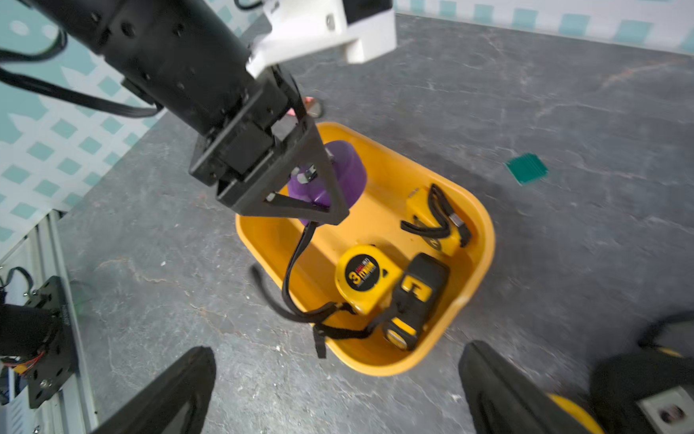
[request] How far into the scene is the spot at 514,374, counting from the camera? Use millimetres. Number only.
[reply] 74
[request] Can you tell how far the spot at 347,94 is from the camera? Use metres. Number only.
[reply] 0.425
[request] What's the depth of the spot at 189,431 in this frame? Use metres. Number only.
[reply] 0.080
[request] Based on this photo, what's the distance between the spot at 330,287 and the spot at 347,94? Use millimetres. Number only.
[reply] 287
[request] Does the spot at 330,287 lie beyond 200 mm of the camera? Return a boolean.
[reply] True
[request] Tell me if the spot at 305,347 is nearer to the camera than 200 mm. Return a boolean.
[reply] False
